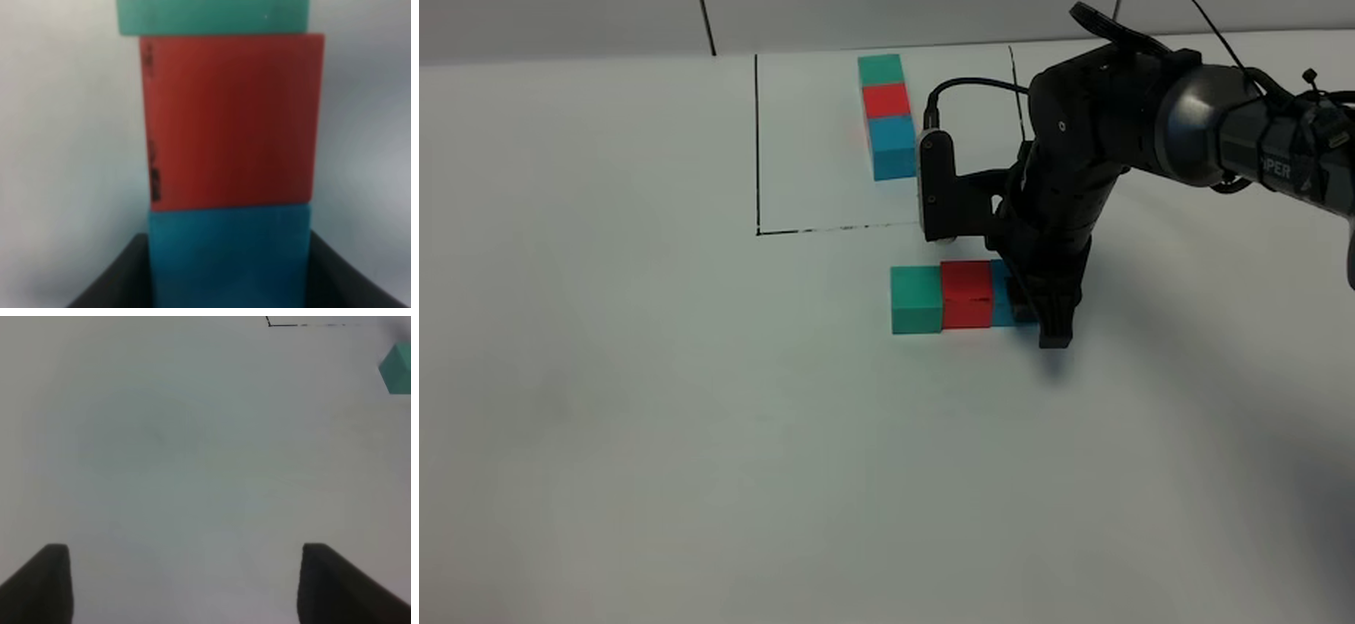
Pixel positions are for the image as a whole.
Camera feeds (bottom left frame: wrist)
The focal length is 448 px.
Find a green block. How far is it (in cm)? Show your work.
Pixel: (397, 366)
Edges: (394, 344), (394, 394)
Apparent span = 394 - 344 = 50 px
Actual span: about 5.3 cm
Distance = focal length * actual span / apparent span = 448 * 5.3 / 50 = 47.5 cm
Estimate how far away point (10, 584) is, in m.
0.096
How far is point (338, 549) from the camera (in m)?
0.382
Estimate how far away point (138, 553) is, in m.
0.362
